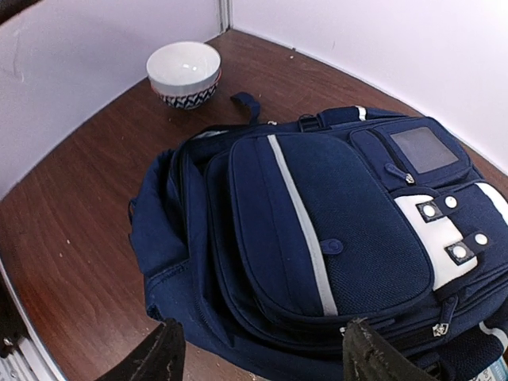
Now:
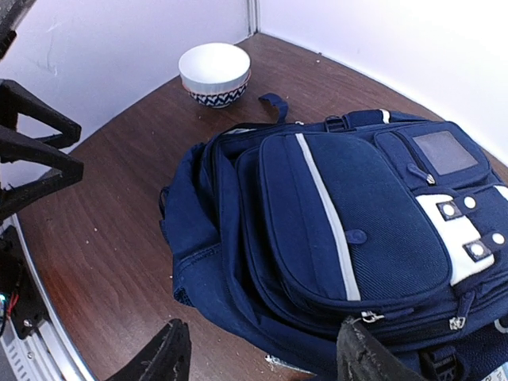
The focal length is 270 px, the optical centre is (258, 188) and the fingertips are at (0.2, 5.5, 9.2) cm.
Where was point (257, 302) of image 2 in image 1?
[230, 321]
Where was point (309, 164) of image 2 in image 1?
[282, 169]
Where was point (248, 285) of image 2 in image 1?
[219, 304]
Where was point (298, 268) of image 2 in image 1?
[271, 284]
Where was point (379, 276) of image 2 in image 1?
[357, 288]
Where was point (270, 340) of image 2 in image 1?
[245, 358]
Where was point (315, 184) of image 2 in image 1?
[288, 191]
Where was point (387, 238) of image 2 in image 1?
[365, 246]
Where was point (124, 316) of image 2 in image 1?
[102, 331]
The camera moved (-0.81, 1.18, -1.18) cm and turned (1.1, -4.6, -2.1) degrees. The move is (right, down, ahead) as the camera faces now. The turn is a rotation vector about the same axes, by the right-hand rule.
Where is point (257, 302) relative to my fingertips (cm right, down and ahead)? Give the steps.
Match in image 1: (230, 321)
Lens distortion: too large to triangulate
Depth ≈ 16.7 cm
Right of the camera ≈ 0.0 cm
Down from the camera ≈ 7.5 cm
Offset = (right, down, depth) - fingertips = (0.0, 7.5, 16.7) - (0.2, 5.5, 9.2) = (-0.2, 2.0, 7.5) cm
If I closed now, would that point be between the fingertips? no
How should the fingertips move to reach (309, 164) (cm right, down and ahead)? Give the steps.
Match in image 1: (282, 169)
Lens distortion: small
Without the rotation = (282, 169) rotated by (-1.1, 4.6, 2.1) degrees = (305, 175)
Parallax in y = 175 - 164 = 11 px
Pixels from centre = 175 - 188 = -13 px
Depth = (focal length × move down - pixels from centre × move ahead) / parallax = (270 × 1.18 - (-13) × (-1.18)) / 11 = (318.6 - 15.34) / 11 = 303.26 / 11 = 27.6 cm
Right of the camera ≈ 5.4 cm
Down from the camera ≈ -2.5 cm
Offset = (right, down, depth) - fingertips = (5.4, -2.5, 27.6) - (0.2, 5.5, 9.2) = (5.2, -8.0, 18.4) cm
If I closed now, would that point be between the fingertips? no
